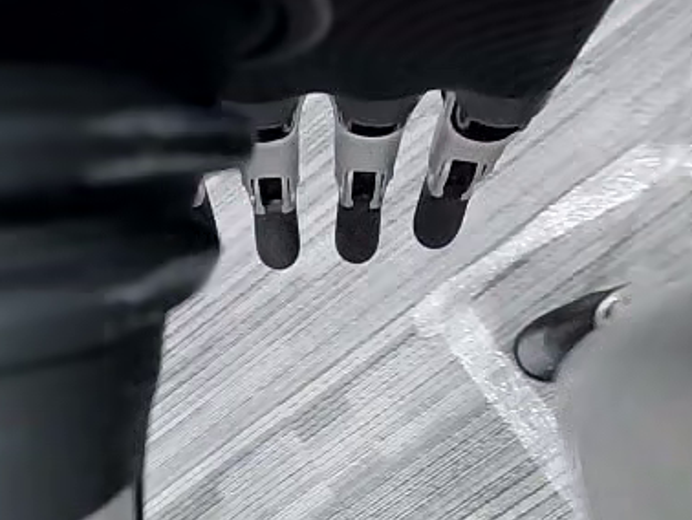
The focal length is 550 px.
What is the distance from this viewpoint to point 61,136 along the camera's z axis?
0.046m

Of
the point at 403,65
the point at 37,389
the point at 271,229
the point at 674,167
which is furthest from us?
the point at 674,167

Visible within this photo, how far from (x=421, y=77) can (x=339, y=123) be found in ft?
0.196

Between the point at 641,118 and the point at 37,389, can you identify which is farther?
the point at 641,118

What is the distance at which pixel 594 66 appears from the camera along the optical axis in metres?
0.561

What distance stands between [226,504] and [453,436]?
10.02 inches

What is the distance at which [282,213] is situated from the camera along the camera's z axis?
157mm

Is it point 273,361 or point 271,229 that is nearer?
point 271,229

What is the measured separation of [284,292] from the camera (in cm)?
59.7

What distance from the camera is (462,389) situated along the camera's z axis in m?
0.547

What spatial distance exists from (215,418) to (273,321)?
0.126 m

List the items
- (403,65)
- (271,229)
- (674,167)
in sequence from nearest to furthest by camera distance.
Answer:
(403,65) < (271,229) < (674,167)

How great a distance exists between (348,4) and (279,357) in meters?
0.546

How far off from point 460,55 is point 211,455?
23.28 inches

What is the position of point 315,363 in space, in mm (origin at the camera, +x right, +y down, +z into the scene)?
(-33, 110, 579)

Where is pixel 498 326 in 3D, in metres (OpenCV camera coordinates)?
(0.148, 0.066, 0.546)

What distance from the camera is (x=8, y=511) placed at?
5.0 centimetres

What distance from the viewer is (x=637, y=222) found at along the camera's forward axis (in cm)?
53.3

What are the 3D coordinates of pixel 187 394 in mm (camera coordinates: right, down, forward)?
(-178, 151, 610)

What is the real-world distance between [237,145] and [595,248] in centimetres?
53.5

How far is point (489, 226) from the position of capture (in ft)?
1.836

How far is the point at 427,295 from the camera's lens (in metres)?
0.564

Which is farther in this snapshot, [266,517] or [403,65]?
[266,517]
